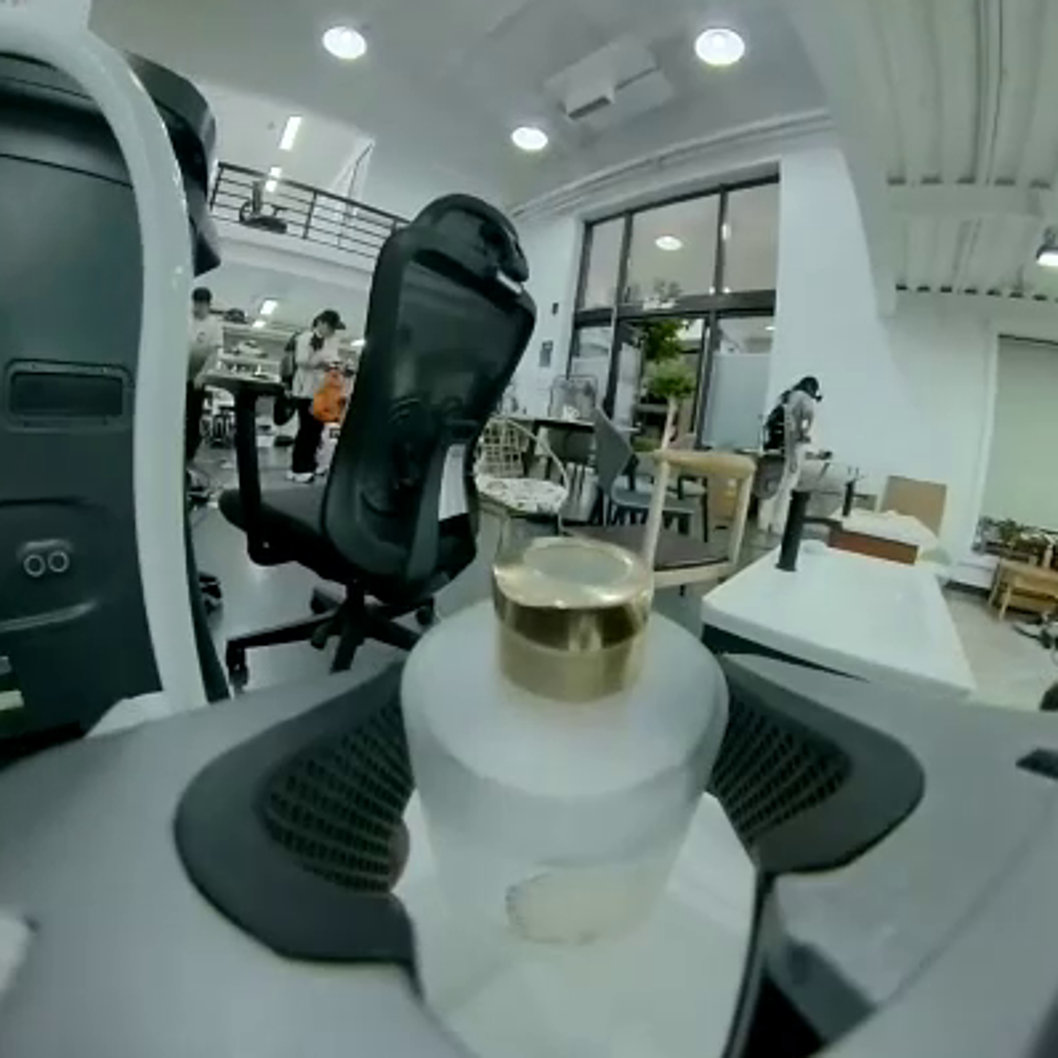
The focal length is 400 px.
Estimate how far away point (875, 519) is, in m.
1.724
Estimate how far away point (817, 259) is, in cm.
375.7
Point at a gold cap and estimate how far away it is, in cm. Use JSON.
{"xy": [572, 604], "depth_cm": 5.9}
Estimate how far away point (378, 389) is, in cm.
64.5
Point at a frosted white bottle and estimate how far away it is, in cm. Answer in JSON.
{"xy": [564, 716], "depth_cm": 6.3}
